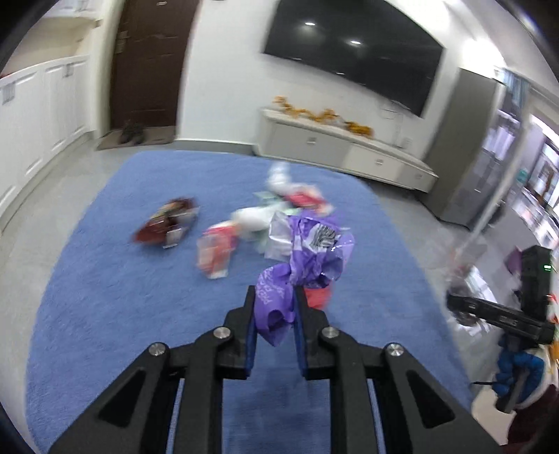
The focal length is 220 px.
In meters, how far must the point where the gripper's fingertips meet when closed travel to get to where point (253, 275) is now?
0.117

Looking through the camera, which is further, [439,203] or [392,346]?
[439,203]

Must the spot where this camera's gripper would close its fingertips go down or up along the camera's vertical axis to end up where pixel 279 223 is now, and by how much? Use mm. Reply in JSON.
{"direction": "up", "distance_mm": 43}

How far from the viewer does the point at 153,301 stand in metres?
0.187

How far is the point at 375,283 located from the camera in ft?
0.913

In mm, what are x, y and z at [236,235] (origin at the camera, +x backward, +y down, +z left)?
(-280, 1, 52)

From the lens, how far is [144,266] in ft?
0.696

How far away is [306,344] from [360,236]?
1.002 ft

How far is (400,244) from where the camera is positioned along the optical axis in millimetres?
366

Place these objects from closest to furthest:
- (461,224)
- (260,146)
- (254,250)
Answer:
(254,250), (260,146), (461,224)

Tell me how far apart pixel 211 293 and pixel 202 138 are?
1.576 metres

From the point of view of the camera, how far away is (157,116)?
66.67 inches

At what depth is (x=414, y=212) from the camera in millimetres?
1720

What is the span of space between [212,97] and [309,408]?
5.451ft

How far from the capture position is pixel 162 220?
0.758 ft

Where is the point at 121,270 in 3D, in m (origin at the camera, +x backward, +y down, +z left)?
(-0.198, 0.041, 0.178)

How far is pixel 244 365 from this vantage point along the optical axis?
0.221ft

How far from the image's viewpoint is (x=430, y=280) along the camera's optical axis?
1.064m

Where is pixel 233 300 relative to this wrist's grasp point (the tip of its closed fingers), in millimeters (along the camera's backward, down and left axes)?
(-84, 33, 44)

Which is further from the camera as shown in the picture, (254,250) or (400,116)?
(400,116)

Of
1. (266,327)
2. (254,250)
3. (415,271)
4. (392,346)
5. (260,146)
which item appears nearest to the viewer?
(392,346)

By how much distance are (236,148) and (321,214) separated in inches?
56.34

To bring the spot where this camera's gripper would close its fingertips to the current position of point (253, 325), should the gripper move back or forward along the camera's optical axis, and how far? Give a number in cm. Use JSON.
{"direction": "back", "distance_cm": 3.6}

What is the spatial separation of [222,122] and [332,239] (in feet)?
5.239

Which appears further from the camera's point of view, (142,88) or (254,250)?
(142,88)

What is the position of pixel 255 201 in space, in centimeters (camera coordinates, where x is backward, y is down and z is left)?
(-35.1, -5.6, 3.4)

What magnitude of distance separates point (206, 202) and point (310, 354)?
11.50 inches
